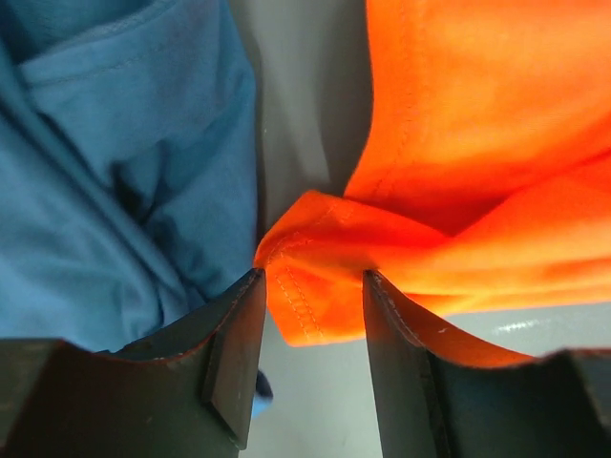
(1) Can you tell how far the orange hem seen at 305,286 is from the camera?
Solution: 15.2 cm
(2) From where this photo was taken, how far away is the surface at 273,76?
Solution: 12.6 cm
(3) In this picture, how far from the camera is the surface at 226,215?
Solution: 14.0 cm
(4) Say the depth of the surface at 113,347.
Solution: 14.8 cm
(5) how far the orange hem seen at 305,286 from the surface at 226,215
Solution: 4.3 cm
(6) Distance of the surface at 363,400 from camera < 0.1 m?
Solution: no
